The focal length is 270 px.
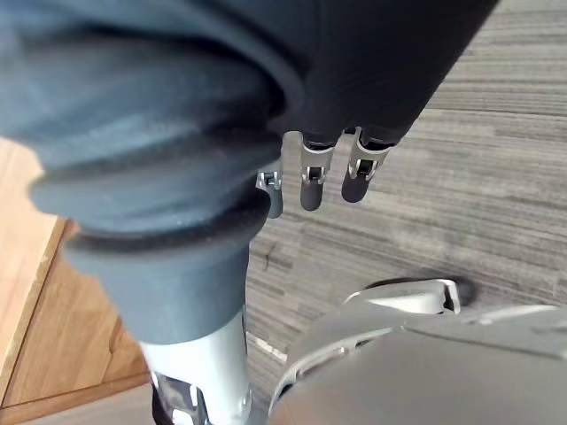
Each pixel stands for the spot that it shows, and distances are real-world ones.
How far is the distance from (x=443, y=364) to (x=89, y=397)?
0.57 metres

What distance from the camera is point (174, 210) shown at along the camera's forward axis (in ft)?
0.18

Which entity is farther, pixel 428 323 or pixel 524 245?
pixel 524 245

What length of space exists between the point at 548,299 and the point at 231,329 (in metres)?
0.58

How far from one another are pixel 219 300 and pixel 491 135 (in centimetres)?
62.3

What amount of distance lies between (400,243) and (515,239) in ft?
0.59

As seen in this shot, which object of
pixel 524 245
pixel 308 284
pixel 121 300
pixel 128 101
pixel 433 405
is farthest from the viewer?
pixel 308 284

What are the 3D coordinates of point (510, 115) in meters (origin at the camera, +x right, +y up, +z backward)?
(0.429, 0.198, -0.486)

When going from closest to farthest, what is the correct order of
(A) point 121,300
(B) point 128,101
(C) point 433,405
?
1. (B) point 128,101
2. (A) point 121,300
3. (C) point 433,405

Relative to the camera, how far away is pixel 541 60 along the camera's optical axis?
473mm

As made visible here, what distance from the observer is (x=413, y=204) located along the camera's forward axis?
0.54 metres

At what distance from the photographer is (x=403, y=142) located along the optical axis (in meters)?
0.57

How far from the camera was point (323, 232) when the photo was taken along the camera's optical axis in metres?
0.62

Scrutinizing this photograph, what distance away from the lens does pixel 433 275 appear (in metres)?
0.51

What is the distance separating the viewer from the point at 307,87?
0.216 feet

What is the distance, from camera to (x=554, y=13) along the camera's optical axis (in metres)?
0.47

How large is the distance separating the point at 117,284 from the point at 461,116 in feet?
2.13

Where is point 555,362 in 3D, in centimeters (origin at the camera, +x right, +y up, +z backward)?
(9.7, -4.9, -9.1)

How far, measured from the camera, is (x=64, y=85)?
4.0cm

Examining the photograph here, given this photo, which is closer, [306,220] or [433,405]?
[433,405]

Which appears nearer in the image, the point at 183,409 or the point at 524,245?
the point at 183,409

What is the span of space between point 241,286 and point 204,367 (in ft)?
0.08

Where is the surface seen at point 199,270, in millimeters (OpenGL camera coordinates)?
(-17, -11, -59)
